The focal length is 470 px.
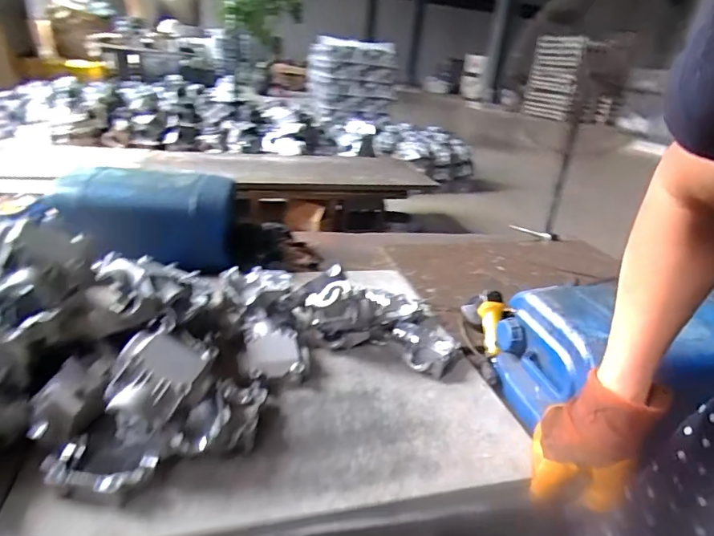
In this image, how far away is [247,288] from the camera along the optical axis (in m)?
1.030

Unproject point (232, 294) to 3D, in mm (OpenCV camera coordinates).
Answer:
(-248, 52, 936)

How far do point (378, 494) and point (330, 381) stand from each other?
26.6 centimetres

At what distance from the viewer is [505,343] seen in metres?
0.932

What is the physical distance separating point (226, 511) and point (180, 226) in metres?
0.796

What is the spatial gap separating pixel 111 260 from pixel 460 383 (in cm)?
69.5

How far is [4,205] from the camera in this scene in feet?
7.780

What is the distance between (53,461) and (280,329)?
423 mm

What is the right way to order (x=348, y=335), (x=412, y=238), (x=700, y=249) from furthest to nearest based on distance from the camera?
(x=412, y=238) > (x=348, y=335) > (x=700, y=249)

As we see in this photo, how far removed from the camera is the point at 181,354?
71.3cm

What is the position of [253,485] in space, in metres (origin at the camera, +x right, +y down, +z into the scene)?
(-0.149, 0.311, 0.675)

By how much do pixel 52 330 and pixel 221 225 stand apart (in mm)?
652

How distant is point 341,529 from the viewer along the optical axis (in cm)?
64.1

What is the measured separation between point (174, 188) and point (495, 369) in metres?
0.901

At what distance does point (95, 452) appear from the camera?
690 millimetres

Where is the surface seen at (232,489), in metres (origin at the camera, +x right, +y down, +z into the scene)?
(-0.175, 0.312, 0.662)

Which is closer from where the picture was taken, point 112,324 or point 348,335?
point 112,324

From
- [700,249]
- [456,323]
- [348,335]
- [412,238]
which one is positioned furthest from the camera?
[412,238]

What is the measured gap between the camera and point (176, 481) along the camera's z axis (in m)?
0.656

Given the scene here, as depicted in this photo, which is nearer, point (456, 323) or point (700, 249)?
point (700, 249)

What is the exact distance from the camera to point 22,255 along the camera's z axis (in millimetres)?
676

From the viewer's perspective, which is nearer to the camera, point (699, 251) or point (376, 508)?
point (699, 251)

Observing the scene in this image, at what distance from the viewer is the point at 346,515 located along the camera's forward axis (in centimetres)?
64.9
